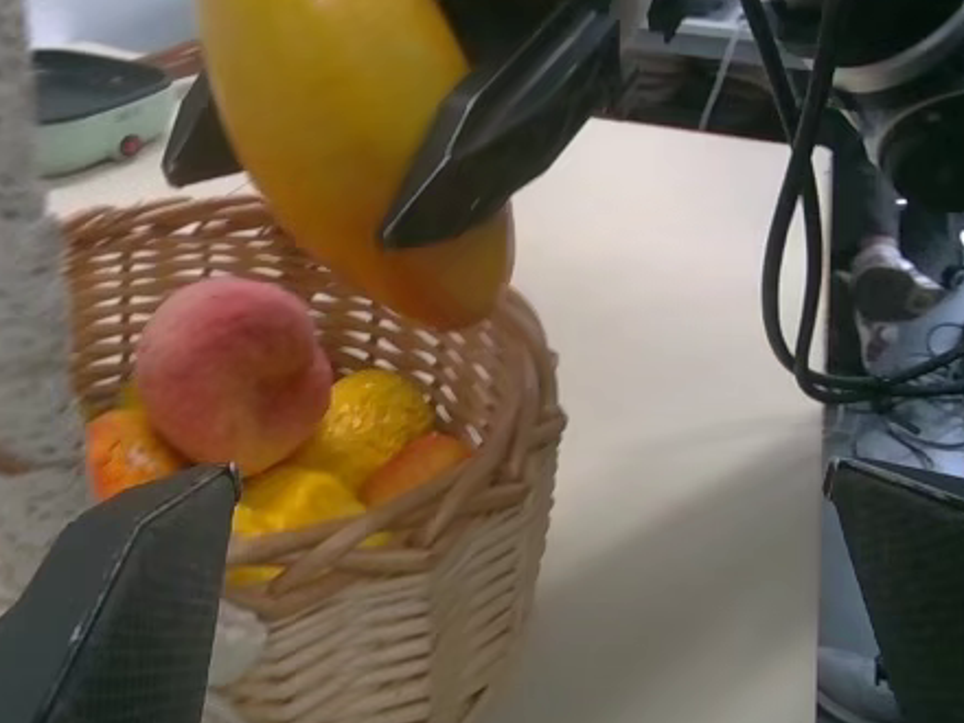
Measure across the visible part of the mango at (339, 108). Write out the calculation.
Physical size: about 4.8 cm
Endpoints: (230, 142), (467, 70)
Size in the image = sqrt((467 - 230)^2 + (142 - 70)^2) = 248 px
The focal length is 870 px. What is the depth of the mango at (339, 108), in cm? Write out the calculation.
Distance from the camera = focal length * physical size / size in the image = 870 * 4.8 / 248 = 16.8 cm
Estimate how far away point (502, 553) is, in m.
0.208
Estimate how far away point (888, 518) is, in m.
0.089
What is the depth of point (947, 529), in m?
0.079
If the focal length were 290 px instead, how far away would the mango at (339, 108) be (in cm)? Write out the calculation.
Distance from the camera = focal length * physical size / size in the image = 290 * 4.8 / 248 = 5.6 cm
